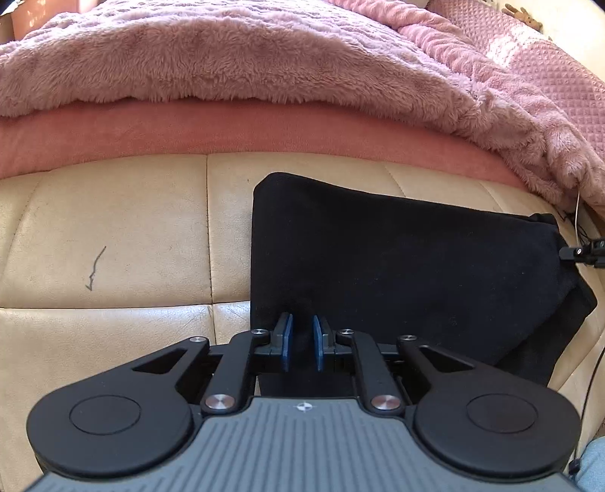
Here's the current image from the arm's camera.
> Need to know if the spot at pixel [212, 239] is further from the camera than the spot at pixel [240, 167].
No.
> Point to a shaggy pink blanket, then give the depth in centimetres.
[227, 57], 25.0 cm
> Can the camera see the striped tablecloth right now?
No.
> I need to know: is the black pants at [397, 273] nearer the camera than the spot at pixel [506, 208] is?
Yes.
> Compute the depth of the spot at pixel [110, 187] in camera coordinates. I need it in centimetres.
Approx. 21.5 cm.
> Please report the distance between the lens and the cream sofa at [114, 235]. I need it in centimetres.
Approx. 19.1 cm.
